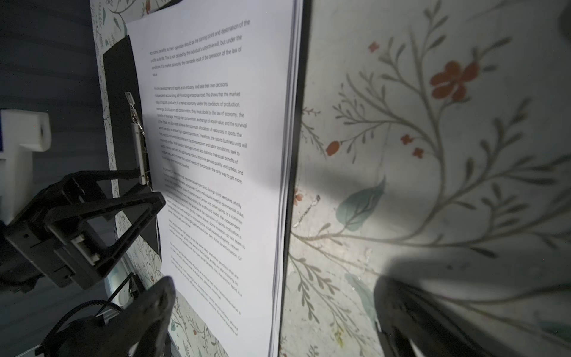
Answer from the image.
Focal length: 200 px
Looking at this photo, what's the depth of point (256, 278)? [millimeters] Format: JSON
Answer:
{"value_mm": 160}
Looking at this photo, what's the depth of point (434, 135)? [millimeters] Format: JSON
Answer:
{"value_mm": 77}
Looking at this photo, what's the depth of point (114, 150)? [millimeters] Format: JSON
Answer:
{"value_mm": 447}
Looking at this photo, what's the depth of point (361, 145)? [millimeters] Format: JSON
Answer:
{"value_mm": 96}
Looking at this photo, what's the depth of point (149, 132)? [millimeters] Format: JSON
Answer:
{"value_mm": 256}
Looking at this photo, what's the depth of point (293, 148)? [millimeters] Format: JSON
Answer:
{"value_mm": 121}
